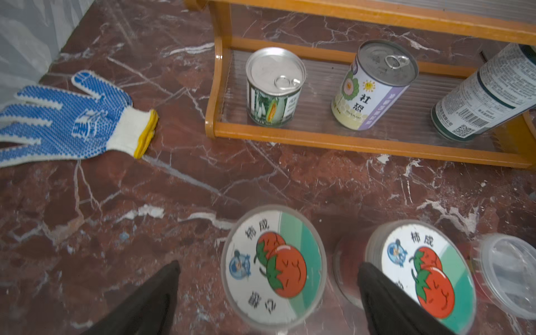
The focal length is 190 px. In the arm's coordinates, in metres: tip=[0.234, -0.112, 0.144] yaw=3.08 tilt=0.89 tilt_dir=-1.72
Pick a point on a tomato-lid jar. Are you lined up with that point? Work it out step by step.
Tomato-lid jar: at (274, 265)
Going straight down, the gripper lands at: (260, 267)
Offset right in the image ≈ 0.011 m
Offset up in the image ≈ 0.001 m
Image right, in the arm's axes = (cos(yaw), sin(yaw)) = (cos(3.08), sin(3.08)) = (-0.998, 0.062)
Image up, in the arm's axes = (-sin(yaw), cos(yaw)) = (-0.062, -0.998)
Move = offset right × image right + offset up × image up = 0.011 × (-0.998, 0.062) + 0.001 × (-0.062, -0.998) = (-0.011, 0.000) m
New position = tip + move = (0.234, -0.112) + (-0.011, 0.000) = (0.223, -0.112) m
Length of the move = √((-0.011)² + 0.000²) = 0.011 m
Lined up (within 0.02 m)? 0.011 < 0.02, so yes
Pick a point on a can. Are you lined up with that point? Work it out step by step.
Can: at (384, 69)
Going straight down, the gripper lands at: (260, 267)
Offset right in the image ≈ 0.146 m
Offset up in the image ≈ 0.196 m
Image right, in the arm's axes = (cos(yaw), sin(yaw)) = (cos(3.08), sin(3.08)) = (-0.998, 0.062)
Image up, in the arm's axes = (-sin(yaw), cos(yaw)) = (-0.062, -0.998)
Move = offset right × image right + offset up × image up = 0.146 × (-0.998, 0.062) + 0.196 × (-0.062, -0.998) = (-0.158, -0.187) m
New position = tip + move = (0.234, -0.112) + (-0.158, -0.187) = (0.076, -0.299) m
Length of the move = √((-0.158)² + (-0.187)²) = 0.245 m
Lined up (within 0.02 m)? 0.245 ≥ 0.02, so no
